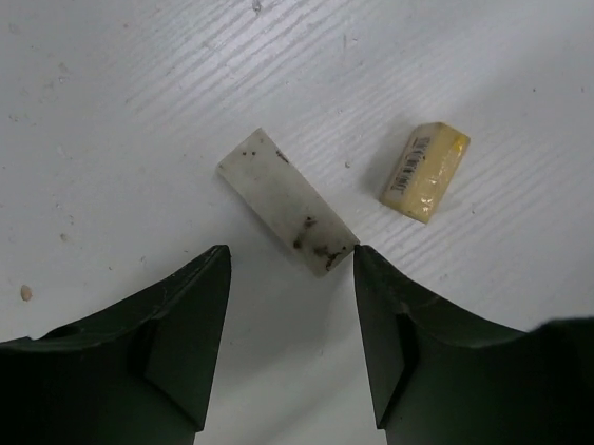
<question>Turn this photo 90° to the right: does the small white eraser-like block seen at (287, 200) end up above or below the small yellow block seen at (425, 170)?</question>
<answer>Above.</answer>
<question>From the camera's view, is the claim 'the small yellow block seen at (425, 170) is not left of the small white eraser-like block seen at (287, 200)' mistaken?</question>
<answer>No.</answer>
